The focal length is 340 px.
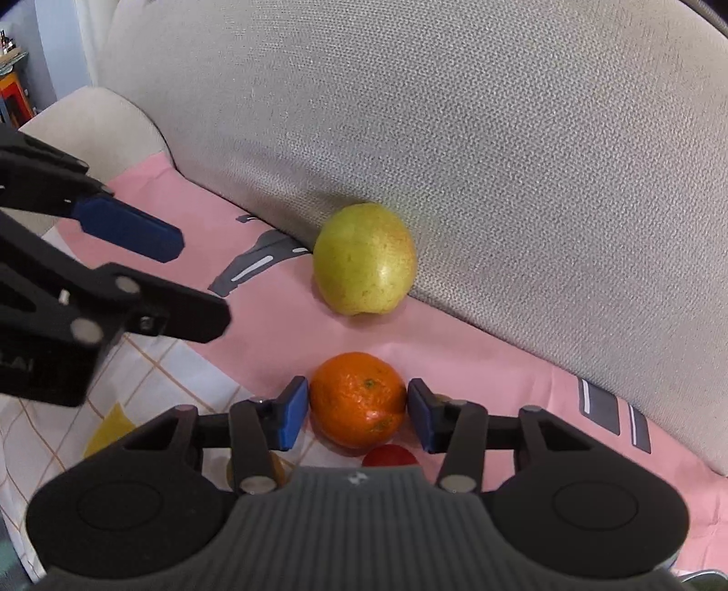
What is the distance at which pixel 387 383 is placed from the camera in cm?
13.5

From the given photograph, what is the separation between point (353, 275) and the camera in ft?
0.619

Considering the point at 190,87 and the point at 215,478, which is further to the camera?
the point at 190,87

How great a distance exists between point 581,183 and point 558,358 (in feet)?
0.398

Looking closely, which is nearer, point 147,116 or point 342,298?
point 342,298

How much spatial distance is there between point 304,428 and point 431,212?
0.474ft

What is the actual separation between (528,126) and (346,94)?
0.365 feet

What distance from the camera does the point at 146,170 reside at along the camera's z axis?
0.948 ft

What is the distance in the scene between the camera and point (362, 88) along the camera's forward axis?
0.178 m

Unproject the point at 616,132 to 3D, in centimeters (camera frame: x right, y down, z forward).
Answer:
(13.5, -9.3, 12.6)

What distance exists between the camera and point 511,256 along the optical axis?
191 millimetres

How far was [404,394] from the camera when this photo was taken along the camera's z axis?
0.454 feet

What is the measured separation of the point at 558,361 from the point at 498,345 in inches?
2.00

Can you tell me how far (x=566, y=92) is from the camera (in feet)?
0.425

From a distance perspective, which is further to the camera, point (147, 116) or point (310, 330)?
point (147, 116)

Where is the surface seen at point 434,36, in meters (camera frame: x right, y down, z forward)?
(0.040, -0.152, 0.145)

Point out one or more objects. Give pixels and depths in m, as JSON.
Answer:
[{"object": "grey sofa back cushion", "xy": [455, 137], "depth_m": 0.170}, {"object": "pink cloth", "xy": [273, 318], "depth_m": 0.199}, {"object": "small red fruit", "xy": [390, 456], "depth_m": 0.129}, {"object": "yellow-green apple", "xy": [364, 259], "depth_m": 0.187}]

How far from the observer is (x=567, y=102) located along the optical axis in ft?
0.434
